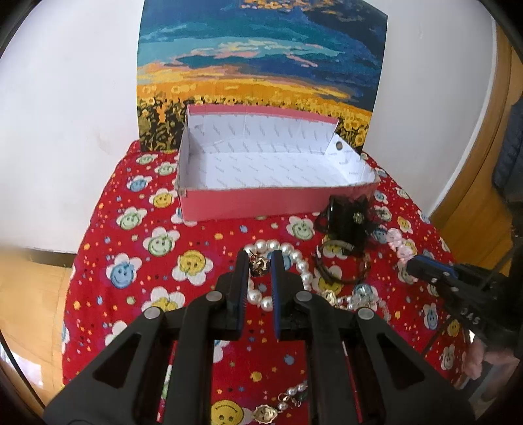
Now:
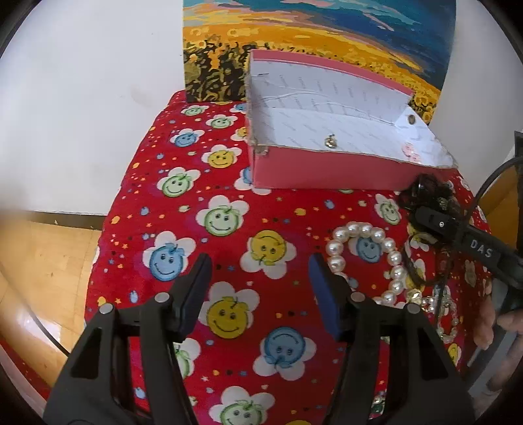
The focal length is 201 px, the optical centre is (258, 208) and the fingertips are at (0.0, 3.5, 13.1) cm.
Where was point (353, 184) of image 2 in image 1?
[267, 211]
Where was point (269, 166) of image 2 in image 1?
[190, 205]
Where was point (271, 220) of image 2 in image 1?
[195, 243]
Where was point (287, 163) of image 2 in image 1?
[203, 202]
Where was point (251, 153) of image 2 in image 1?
[179, 196]
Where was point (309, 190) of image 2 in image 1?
[227, 220]
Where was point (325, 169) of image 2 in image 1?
[235, 203]
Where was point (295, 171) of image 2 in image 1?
[211, 207]
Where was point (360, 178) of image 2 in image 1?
[272, 206]
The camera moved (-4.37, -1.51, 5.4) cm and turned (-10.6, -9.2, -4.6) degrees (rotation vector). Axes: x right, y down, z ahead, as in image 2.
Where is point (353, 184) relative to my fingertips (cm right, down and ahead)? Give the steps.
In image 1: (267, 211)
Lens distortion: too large to triangulate
Depth by eye ~ 17.7 cm
Right of the camera ~ 9.1 cm
Down from the camera ~ -2.3 cm
Offset = (right, down, depth) - fingertips = (9.1, -2.3, 17.7) - (0.0, 3.5, 13.1) = (9.1, -5.8, 4.6) cm
Would closing now pinch that exact spot? no
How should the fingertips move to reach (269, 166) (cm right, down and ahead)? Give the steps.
In image 1: (190, 205)
Lens distortion: small
Without the rotation = (190, 205) rotated by (10.6, 9.2, 4.6) degrees = (225, 164)
Disparity in x = 225 - 269 = -44 px
Pixels from centre = 225 - 258 = -33 px
Depth = (focal length * move right - pixels from centre * move ahead) / disparity = (201 * (-4.37) - (-33) * 5.4) / (-44) = (-878.37 - (-178.2)) / (-44) = -700.17 / (-44) = 15.9 cm
Right of the camera = (x - centre x) * depth / focal length = (269 - 258) * 15.9 / 201 = 0.9 cm
Down from the camera = (y - centre y) * depth / focal length = (166 - 208) * 15.9 / 201 = -3.3 cm
Offset = (right, down, depth) - fingertips = (0.9, -3.3, 15.9) - (0.0, 3.5, 13.1) = (0.9, -6.8, 2.8) cm
Would closing now pinch that exact spot? no
